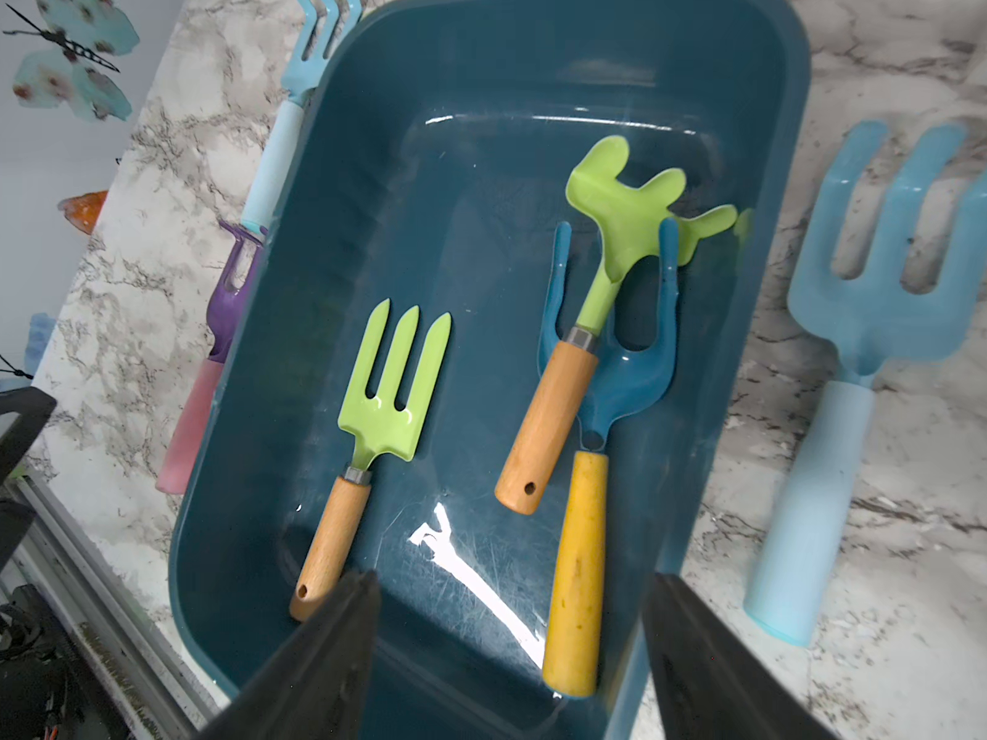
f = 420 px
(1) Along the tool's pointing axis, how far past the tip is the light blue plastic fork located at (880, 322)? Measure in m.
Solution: approximately 0.106 metres
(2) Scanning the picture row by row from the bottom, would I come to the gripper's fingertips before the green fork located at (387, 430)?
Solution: yes
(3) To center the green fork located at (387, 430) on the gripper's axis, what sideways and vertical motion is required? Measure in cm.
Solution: 7.2 centimetres left and 6.2 centimetres down
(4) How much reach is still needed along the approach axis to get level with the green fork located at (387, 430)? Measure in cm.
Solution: approximately 15.4 centimetres
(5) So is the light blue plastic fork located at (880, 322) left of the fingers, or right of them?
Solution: right
